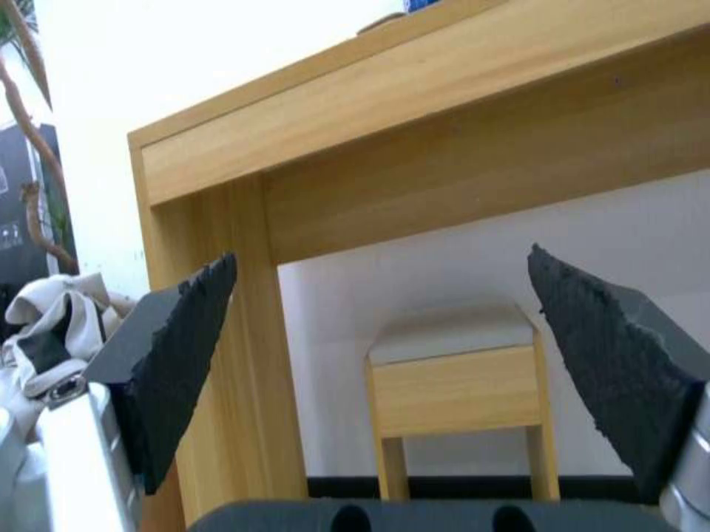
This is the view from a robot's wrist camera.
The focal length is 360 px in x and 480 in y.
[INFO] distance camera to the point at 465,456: 0.926 meters
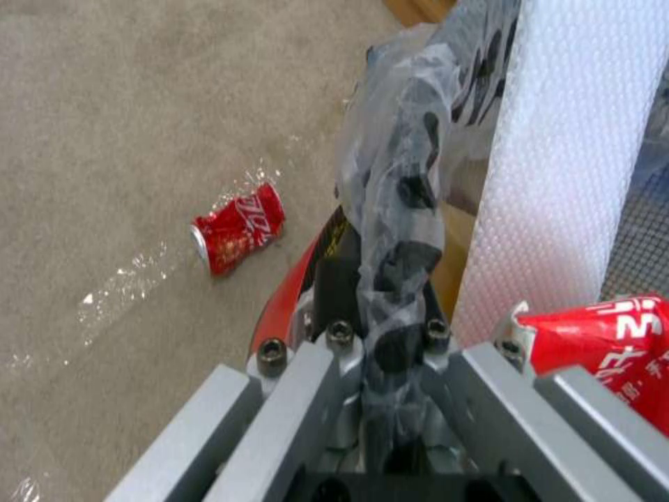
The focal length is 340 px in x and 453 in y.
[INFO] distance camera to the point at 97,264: 0.429 meters
